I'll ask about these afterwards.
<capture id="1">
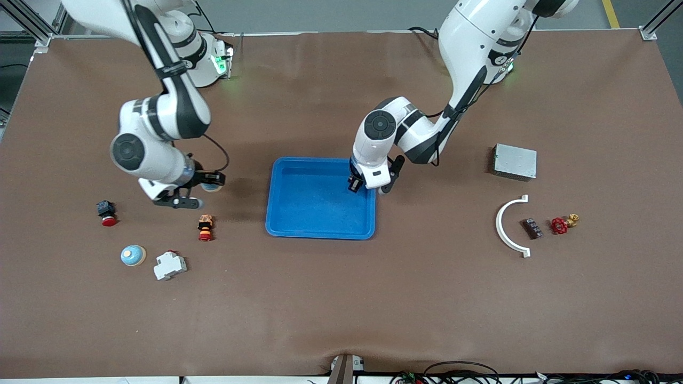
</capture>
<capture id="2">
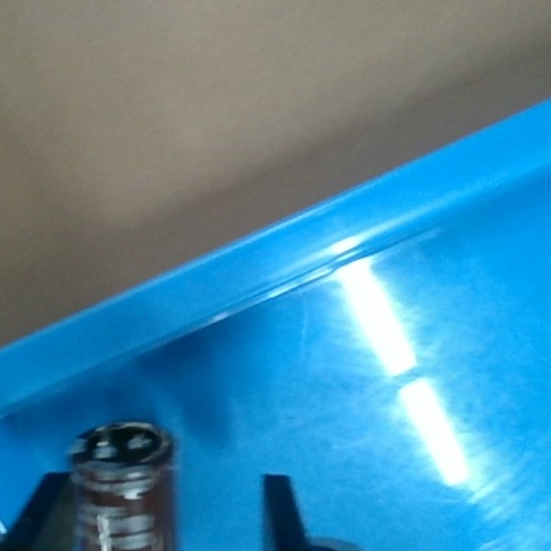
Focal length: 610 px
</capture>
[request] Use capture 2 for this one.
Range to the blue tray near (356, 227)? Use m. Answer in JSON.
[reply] {"result_m": 0.137}
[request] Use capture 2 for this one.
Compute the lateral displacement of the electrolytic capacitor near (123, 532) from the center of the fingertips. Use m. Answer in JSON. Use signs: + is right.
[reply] {"right_m": -0.009}
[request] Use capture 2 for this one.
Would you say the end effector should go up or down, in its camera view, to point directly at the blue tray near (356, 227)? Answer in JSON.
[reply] {"result": "up"}
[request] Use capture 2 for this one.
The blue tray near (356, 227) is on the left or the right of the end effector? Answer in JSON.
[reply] {"result": "right"}
